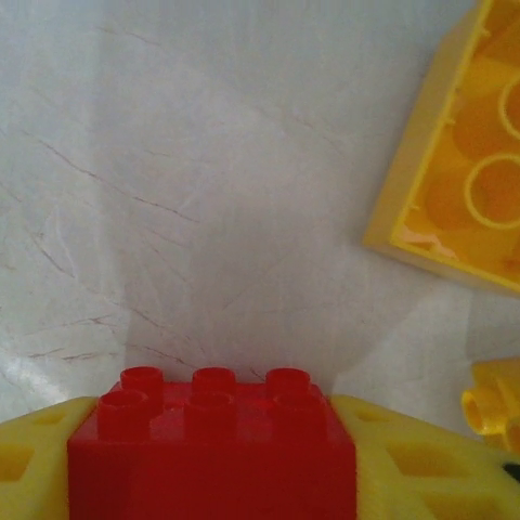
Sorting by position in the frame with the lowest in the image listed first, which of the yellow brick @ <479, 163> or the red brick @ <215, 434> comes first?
The red brick.

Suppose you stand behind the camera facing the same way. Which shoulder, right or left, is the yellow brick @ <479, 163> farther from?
Left.

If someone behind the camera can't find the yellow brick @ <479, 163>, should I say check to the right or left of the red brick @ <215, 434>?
Right.

